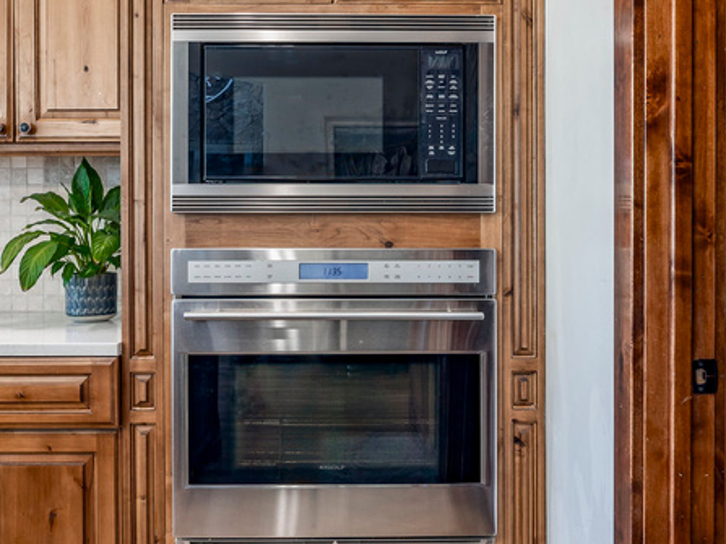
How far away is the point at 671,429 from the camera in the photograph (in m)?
1.40

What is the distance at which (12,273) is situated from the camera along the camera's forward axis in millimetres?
2487

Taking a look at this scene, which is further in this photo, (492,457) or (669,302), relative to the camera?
(492,457)

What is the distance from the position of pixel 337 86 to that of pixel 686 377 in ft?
3.24

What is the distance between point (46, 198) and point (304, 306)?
80 centimetres

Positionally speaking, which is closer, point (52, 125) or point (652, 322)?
point (652, 322)

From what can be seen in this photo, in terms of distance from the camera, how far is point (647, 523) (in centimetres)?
143

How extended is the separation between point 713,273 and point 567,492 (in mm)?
662

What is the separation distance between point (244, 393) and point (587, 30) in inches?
42.6

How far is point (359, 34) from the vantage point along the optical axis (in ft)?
6.31

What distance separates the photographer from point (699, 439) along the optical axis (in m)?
1.40

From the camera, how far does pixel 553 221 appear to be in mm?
1929

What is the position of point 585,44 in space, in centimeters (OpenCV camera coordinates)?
(44, -45, 166)

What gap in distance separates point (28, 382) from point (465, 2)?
1333 mm

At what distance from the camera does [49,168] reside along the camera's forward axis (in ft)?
8.12

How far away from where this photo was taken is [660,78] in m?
1.39

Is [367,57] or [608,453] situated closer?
[608,453]

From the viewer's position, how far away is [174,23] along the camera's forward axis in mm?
1908

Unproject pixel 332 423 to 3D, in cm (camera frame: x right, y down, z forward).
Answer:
(-7, 35, 198)

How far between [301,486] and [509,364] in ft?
1.83

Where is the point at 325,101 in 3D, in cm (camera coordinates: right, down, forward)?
(-9, -39, 193)
